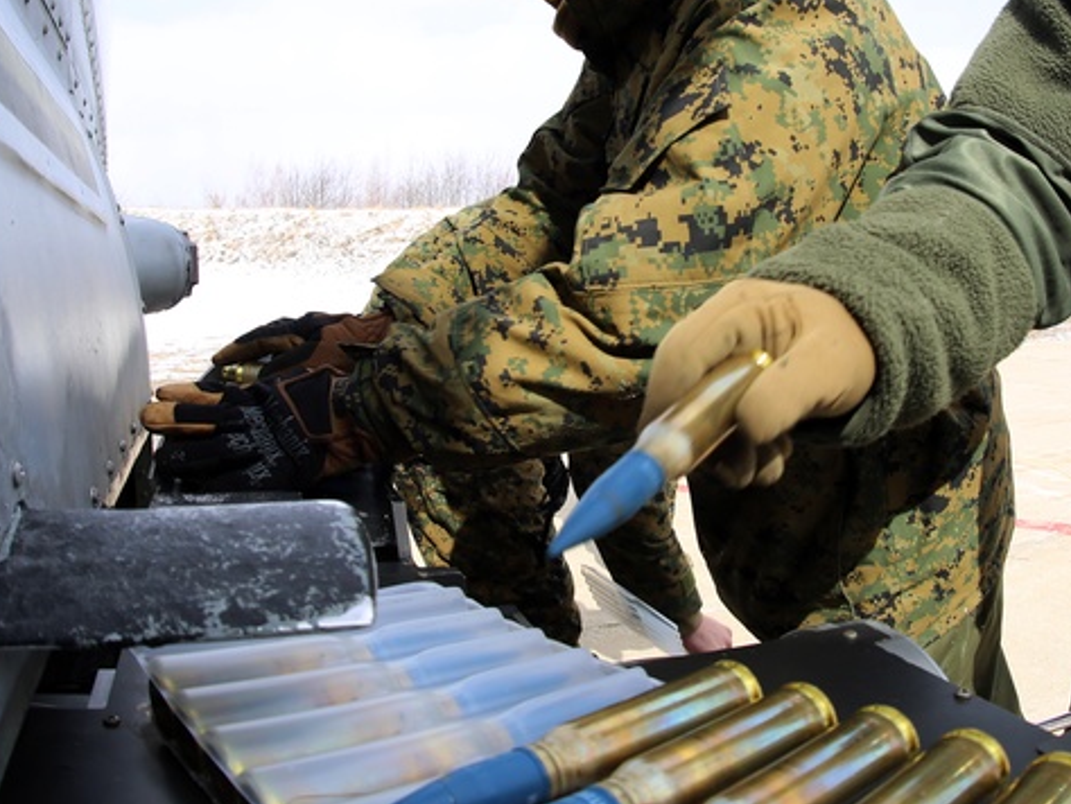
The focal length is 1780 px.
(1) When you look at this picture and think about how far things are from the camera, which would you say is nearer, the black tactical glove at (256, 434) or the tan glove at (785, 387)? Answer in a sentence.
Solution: Between the black tactical glove at (256, 434) and the tan glove at (785, 387), the one closer to the camera is the tan glove.
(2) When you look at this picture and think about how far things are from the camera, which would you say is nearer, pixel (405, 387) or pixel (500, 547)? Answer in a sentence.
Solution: Between pixel (405, 387) and pixel (500, 547), the one closer to the camera is pixel (405, 387).
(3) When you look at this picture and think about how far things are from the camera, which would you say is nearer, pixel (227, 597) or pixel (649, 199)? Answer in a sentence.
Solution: Between pixel (227, 597) and pixel (649, 199), the one closer to the camera is pixel (227, 597).
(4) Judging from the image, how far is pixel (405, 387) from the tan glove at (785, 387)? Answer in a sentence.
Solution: In the real scene, pixel (405, 387) and the tan glove at (785, 387) are separated by 2.2 ft, point to point.
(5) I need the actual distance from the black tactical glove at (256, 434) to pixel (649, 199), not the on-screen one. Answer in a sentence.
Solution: distance from the black tactical glove at (256, 434) to pixel (649, 199) is roughly 1.5 ft
